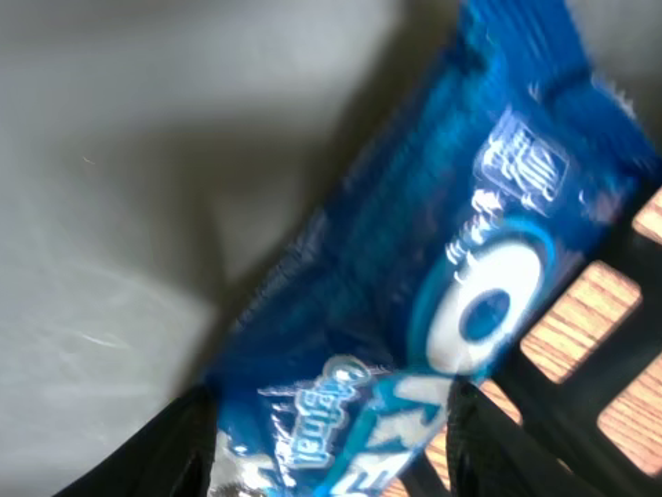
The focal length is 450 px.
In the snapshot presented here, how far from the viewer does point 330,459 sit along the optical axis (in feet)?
0.331

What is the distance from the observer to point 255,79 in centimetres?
11.2

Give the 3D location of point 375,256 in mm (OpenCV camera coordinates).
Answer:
(9, 2, 96)

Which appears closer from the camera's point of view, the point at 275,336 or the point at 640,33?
the point at 275,336

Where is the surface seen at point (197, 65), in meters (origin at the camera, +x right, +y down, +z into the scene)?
(-0.032, -0.044, 0.108)

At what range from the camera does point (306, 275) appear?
10.3 cm

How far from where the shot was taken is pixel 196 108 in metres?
0.111

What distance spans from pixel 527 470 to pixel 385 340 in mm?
39

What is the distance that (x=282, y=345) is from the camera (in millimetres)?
98

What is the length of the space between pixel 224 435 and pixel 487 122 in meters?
0.087

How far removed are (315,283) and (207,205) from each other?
41mm

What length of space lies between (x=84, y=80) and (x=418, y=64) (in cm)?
8.3

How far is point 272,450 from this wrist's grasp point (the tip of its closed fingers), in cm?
1.6

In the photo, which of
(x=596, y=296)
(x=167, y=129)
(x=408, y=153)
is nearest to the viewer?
(x=408, y=153)

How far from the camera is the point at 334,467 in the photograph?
0.102 meters

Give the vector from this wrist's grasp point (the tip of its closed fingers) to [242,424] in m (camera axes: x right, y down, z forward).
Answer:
(-0.018, 0.005, 0.003)

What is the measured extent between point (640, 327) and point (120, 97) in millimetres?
199

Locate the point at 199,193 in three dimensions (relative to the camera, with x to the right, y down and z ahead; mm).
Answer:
(-35, -15, 120)

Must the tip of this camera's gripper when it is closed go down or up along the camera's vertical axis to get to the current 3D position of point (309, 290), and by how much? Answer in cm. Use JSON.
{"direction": "up", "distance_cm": 2.5}

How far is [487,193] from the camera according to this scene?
0.291 ft

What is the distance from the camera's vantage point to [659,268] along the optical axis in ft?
0.546

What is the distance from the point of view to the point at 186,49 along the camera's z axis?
0.106 m

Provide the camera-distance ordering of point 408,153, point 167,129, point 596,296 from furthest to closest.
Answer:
point 596,296 > point 167,129 > point 408,153

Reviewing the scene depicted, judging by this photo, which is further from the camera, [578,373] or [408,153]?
[578,373]

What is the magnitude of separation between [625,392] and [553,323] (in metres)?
0.058

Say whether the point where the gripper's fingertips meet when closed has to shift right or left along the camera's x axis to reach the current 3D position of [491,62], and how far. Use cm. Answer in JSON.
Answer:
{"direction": "right", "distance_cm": 3.2}

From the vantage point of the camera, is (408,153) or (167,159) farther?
(167,159)
